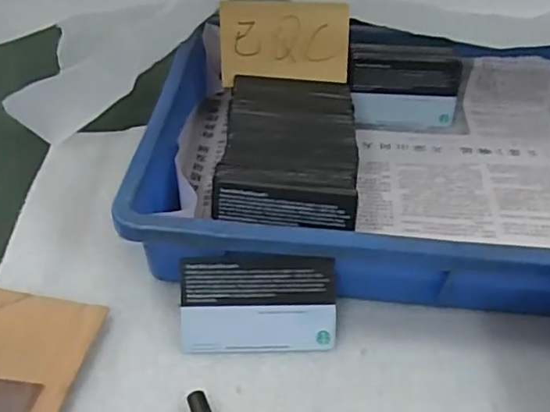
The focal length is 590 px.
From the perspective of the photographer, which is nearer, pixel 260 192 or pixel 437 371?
pixel 437 371

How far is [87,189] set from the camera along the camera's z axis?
420mm

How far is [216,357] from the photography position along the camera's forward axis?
322 millimetres

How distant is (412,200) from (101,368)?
23.2 centimetres

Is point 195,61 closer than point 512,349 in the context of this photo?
No

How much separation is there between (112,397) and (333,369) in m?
0.118

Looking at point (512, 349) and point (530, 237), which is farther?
point (530, 237)

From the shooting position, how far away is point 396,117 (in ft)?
1.556

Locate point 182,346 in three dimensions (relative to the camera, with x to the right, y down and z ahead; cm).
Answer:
(-5.1, 7.8, 32.3)

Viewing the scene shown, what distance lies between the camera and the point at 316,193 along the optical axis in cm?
34.9

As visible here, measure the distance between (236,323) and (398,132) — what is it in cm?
22.2

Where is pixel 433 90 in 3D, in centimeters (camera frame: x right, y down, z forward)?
(12.3, -9.0, 46.1)

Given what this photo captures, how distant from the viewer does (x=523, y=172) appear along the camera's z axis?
0.430 metres

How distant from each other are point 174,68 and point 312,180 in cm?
14.3

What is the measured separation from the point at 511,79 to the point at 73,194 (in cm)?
35.8

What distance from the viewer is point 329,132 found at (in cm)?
38.5

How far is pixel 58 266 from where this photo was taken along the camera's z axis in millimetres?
371

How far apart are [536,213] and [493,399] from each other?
0.482ft

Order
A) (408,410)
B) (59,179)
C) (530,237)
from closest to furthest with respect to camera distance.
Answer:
(408,410), (530,237), (59,179)

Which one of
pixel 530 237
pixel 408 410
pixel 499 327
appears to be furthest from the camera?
pixel 530 237

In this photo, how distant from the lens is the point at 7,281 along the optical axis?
356 mm

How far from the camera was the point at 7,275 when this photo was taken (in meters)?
0.360

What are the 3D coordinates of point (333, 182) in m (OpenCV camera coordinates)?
(0.035, -0.014, 0.352)
